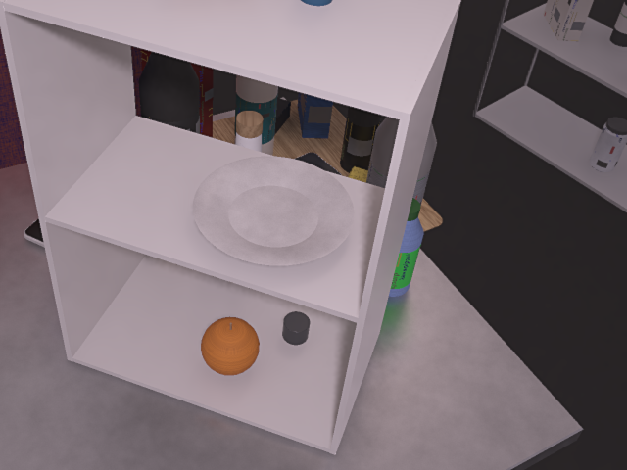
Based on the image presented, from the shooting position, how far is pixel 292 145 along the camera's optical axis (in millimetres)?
1238

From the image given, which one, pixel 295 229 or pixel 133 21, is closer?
pixel 133 21

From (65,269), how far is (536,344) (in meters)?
1.309

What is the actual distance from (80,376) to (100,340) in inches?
1.94

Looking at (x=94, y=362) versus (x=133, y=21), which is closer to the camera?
(x=133, y=21)

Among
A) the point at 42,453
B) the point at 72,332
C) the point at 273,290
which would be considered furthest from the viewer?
the point at 72,332

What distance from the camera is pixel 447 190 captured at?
2221 millimetres

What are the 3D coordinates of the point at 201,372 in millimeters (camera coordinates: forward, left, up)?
(909, 129, -158)

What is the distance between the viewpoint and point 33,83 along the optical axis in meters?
0.668

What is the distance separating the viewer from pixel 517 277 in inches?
78.82

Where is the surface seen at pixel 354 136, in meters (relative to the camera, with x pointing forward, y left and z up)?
(1.154, -0.059, 0.144)

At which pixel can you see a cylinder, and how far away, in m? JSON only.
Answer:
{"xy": [296, 328], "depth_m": 0.936}

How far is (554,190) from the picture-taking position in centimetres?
226.7

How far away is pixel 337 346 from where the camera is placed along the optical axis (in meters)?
0.955

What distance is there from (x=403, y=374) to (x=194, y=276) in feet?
0.957

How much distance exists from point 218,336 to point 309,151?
0.442 meters

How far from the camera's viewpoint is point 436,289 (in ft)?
3.443

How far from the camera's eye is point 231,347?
870mm
